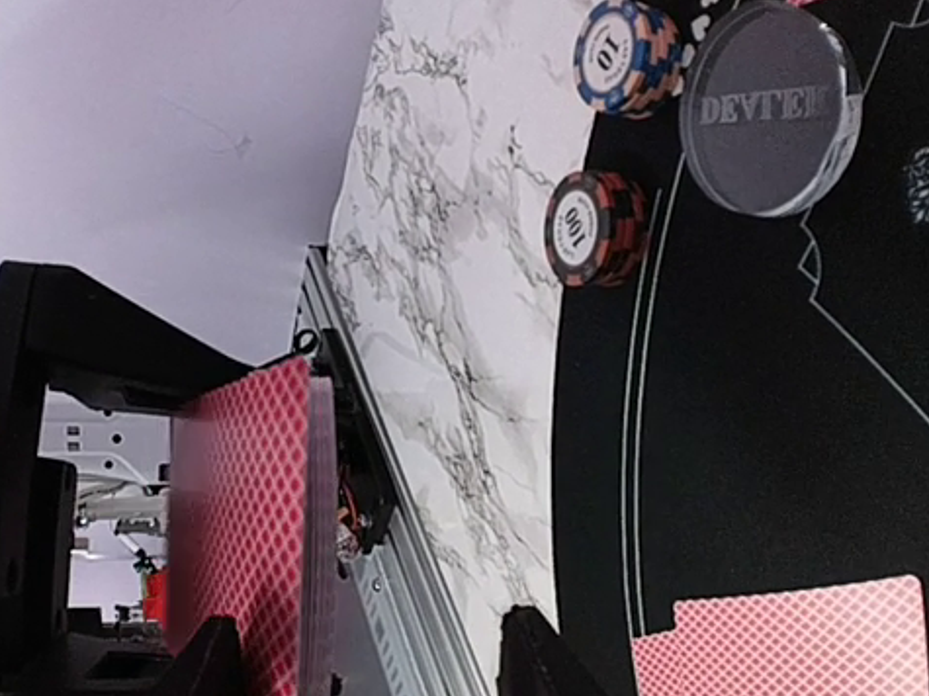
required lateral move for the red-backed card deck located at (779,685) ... Right.
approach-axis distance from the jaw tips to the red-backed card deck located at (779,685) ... 17 mm.
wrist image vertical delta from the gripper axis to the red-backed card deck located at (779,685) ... 67 mm down.
